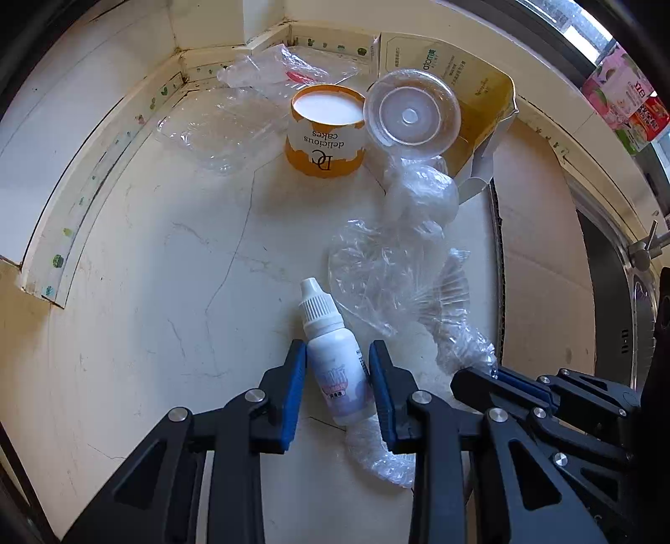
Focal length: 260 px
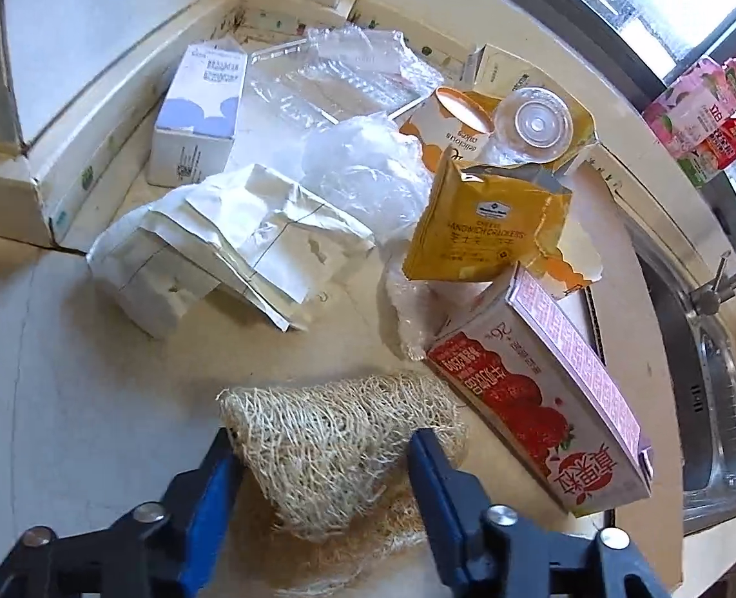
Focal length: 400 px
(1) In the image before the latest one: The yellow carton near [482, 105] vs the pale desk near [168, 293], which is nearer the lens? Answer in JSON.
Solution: {"estimate": "pale desk"}
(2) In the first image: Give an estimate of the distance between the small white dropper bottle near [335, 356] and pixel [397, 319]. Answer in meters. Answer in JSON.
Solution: {"estimate_m": 0.036}
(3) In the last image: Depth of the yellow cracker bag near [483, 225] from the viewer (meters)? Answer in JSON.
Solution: {"estimate_m": 0.155}
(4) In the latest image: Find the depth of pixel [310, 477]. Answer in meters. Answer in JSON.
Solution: {"estimate_m": 0.098}
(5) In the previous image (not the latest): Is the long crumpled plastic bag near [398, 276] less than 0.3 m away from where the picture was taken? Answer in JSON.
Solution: {"estimate": true}
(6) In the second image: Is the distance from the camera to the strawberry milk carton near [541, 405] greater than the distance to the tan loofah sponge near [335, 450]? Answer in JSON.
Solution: {"estimate": true}
